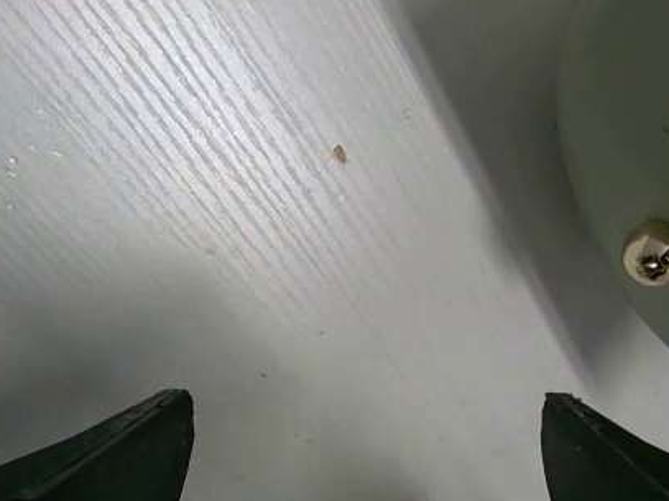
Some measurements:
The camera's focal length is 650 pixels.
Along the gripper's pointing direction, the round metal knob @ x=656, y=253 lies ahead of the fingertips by 3.2 inches.
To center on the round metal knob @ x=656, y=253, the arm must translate right.
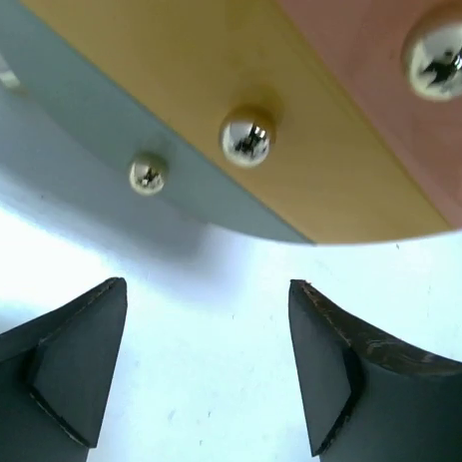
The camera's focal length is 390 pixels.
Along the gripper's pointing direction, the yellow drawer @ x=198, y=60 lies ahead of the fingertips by 2.1 inches.
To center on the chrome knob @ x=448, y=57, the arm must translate right.
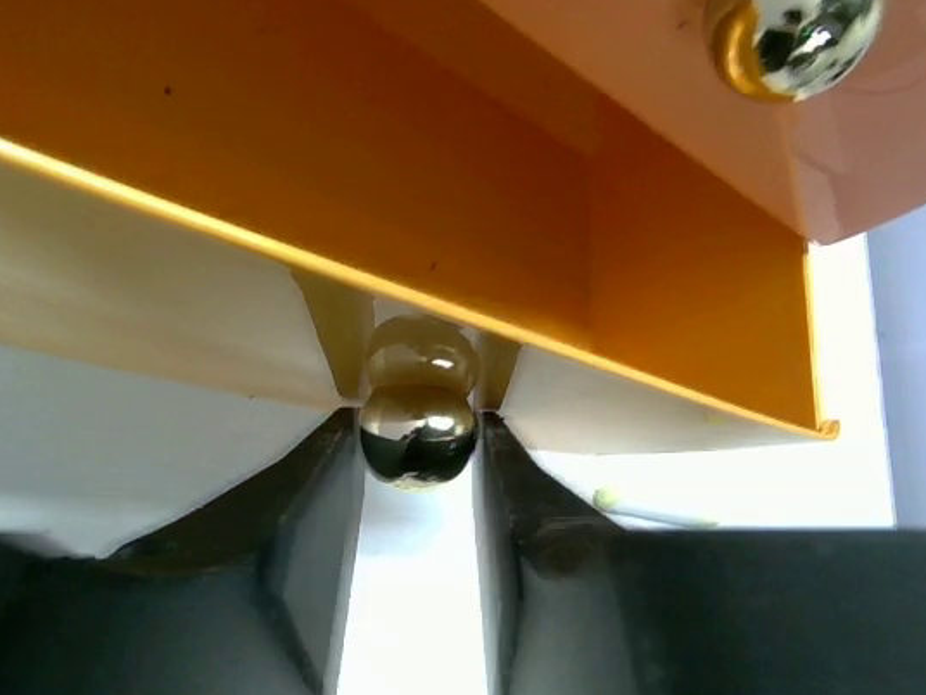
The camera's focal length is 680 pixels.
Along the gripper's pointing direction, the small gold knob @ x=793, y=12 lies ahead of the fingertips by 0.4 inches.
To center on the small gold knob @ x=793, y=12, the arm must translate right.
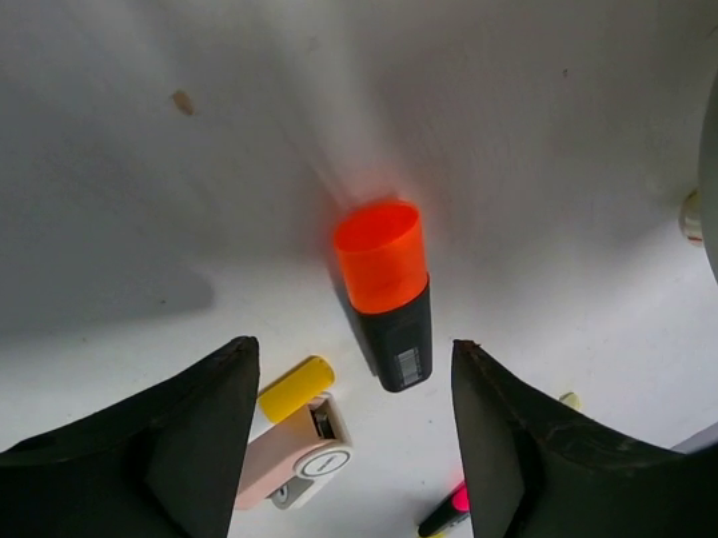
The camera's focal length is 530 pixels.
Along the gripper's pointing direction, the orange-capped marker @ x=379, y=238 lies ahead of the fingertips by 0.9 inches.
